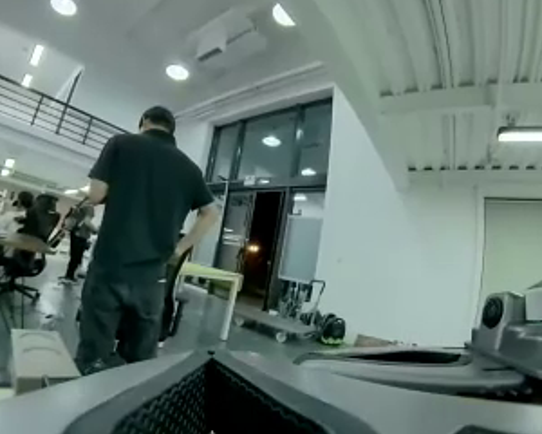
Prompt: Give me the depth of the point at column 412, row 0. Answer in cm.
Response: 142.5 cm

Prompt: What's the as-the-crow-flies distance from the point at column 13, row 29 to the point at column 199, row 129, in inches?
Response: 179.9 in

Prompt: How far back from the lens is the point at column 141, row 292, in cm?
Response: 95.7 cm

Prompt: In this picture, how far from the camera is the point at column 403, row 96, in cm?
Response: 233.3 cm

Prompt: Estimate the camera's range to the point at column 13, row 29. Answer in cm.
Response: 312.9 cm

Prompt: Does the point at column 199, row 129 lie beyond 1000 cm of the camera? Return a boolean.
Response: false

